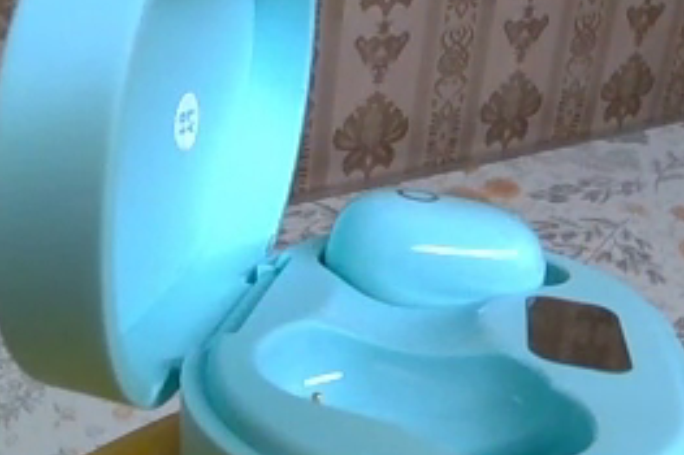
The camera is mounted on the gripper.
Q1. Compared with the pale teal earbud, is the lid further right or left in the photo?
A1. left

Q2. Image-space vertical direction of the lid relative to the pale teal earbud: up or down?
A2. up

